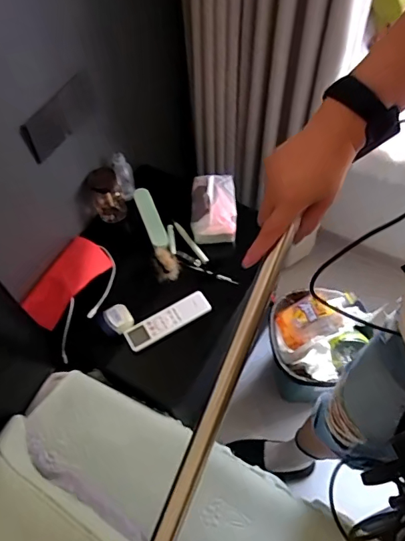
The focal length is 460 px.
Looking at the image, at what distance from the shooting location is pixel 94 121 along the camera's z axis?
88.3 cm

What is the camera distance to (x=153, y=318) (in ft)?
2.952

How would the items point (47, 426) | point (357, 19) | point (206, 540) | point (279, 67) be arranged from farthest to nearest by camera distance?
point (279, 67) → point (357, 19) → point (47, 426) → point (206, 540)

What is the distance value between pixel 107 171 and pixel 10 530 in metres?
0.677

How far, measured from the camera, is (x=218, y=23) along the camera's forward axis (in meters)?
1.051

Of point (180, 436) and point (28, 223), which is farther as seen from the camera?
point (28, 223)

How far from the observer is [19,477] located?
0.694m

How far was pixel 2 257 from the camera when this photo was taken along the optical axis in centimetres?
97.1

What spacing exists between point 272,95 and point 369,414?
0.759m

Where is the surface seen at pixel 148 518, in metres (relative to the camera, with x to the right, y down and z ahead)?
(-0.086, 0.393, 0.729)

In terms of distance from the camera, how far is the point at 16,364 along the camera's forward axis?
783 millimetres

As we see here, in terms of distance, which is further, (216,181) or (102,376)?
(216,181)

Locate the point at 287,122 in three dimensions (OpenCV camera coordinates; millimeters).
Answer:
(194, -339, 1071)

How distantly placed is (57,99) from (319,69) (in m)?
0.522

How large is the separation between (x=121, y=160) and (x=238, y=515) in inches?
28.33

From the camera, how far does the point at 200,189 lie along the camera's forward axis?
39.73 inches

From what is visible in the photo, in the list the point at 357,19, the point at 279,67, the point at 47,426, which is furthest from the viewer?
the point at 279,67

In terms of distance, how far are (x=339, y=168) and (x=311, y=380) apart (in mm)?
721

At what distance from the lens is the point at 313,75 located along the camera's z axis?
0.954m

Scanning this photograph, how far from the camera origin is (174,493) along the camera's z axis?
1.297ft

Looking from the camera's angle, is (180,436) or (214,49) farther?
(214,49)

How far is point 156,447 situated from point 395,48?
674 mm

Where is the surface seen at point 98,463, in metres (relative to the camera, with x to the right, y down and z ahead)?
(-0.172, 0.319, 0.763)
